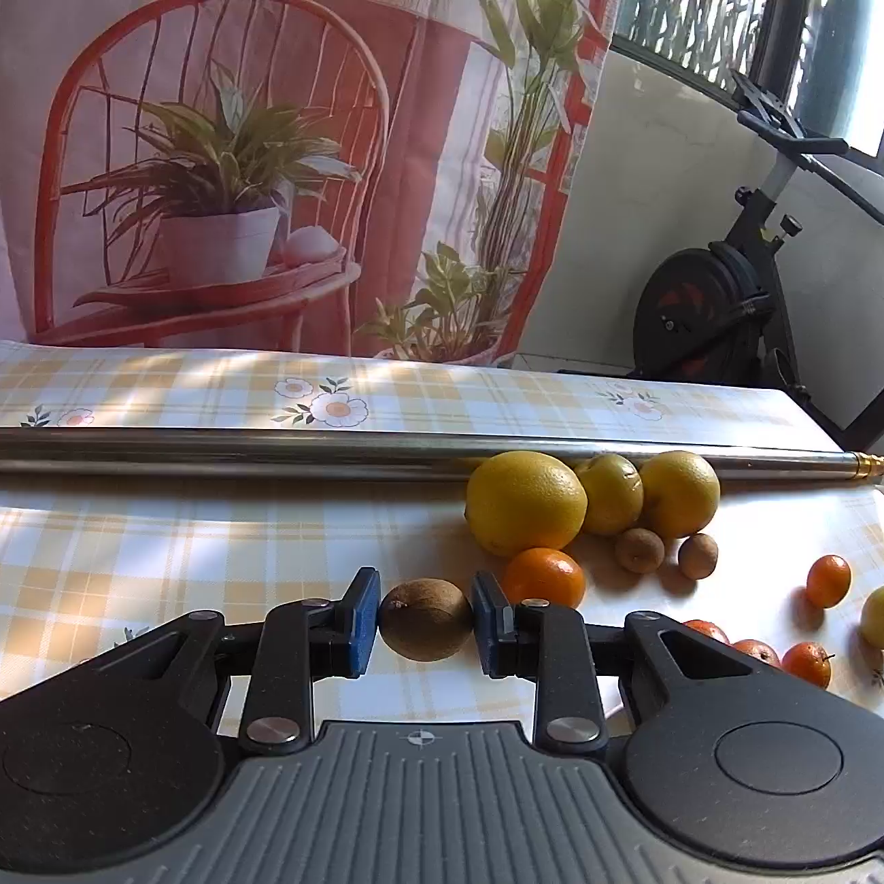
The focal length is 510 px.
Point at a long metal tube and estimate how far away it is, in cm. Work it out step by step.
Location: (384, 455)
Endpoints: (403, 480), (404, 433)
Size in pixels = √((404 − 403)² + (480 − 433)²) = 47 px
Real size ≈ 2.6 cm
Depth = focal length × real size / size in pixels = 510 × 2.6 / 47 = 28.2 cm
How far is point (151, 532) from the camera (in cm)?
22.8
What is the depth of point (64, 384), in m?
0.304
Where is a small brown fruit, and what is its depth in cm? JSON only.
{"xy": [426, 618], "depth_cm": 13.3}
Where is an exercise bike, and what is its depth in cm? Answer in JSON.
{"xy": [712, 320], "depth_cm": 108.2}
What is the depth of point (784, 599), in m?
0.270
